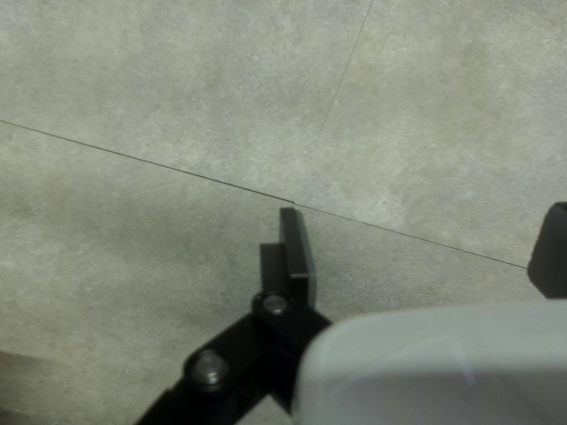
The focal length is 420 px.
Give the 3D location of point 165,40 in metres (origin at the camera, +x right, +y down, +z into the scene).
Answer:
(-0.064, -0.094, 0.228)

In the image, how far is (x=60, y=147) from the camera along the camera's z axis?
0.814ft

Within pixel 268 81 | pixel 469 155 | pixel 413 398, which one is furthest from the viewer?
pixel 469 155

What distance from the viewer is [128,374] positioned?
33.3cm

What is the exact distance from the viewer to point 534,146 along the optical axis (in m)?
0.278

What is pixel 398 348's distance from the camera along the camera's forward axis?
75 mm

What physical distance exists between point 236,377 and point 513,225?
0.897 feet

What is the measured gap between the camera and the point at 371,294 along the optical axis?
0.321m

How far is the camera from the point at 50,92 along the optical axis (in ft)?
0.767

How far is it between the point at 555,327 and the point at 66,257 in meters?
0.282

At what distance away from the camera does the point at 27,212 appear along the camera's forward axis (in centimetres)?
26.4

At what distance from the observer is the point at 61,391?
334mm

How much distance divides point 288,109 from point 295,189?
0.052m

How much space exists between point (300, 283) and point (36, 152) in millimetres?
212

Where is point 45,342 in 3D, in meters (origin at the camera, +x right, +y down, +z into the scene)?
(-0.179, 0.098, 0.311)

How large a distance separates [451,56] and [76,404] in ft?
1.238

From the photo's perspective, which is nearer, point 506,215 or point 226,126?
point 226,126

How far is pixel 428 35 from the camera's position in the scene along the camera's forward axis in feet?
0.793

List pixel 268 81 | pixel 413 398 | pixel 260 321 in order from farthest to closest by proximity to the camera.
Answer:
pixel 268 81, pixel 260 321, pixel 413 398

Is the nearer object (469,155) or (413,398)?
(413,398)

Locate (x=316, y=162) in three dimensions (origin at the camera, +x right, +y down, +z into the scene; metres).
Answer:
(0.021, -0.031, 0.269)

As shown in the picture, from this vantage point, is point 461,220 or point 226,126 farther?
point 461,220

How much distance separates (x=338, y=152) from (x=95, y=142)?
0.484 ft
